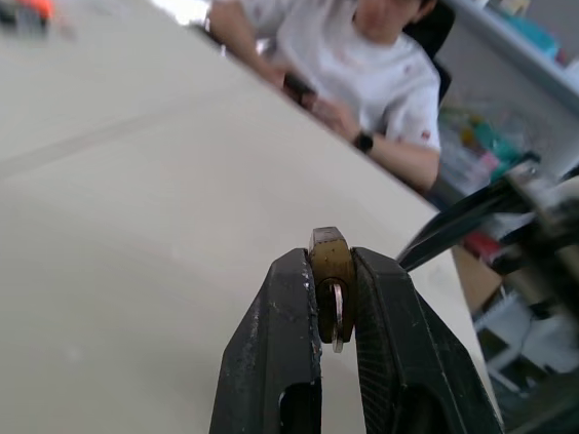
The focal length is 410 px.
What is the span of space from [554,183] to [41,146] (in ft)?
0.914

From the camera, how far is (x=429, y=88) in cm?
102.8

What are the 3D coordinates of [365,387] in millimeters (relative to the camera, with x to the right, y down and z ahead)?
(14, 31, 71)

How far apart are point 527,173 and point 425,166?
812mm

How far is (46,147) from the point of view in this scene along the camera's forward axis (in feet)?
0.825

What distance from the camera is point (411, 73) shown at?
1.029m

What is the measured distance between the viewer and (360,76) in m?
1.004

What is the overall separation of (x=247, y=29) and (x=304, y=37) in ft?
0.459

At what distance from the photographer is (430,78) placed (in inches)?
40.97

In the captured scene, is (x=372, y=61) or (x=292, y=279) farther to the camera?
(x=372, y=61)

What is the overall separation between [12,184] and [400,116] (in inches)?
36.66

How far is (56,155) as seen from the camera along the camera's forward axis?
0.821ft

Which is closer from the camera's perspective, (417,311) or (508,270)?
(417,311)

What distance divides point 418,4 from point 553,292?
0.943 meters

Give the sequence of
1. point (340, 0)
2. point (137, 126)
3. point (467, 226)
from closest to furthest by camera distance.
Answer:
point (467, 226)
point (137, 126)
point (340, 0)

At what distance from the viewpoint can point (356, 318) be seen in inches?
3.36

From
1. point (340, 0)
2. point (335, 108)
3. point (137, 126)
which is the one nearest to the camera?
point (137, 126)

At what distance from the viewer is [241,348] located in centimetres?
6.6

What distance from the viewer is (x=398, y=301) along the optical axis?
2.86 inches

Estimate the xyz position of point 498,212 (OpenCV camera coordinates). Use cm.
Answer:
(8.6, -0.2, 16.4)

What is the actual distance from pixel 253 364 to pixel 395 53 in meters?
1.086

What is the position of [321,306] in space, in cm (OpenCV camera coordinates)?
(0.7, 2.0, 8.9)

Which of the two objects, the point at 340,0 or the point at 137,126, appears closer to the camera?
the point at 137,126
